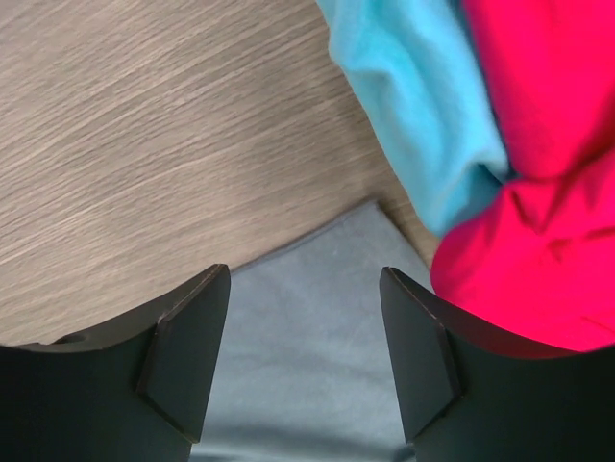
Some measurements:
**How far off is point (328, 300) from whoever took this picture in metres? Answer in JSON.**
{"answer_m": 0.220}

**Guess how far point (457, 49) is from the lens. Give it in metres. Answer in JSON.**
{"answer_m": 0.089}

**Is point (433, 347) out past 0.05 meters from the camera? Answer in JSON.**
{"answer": true}

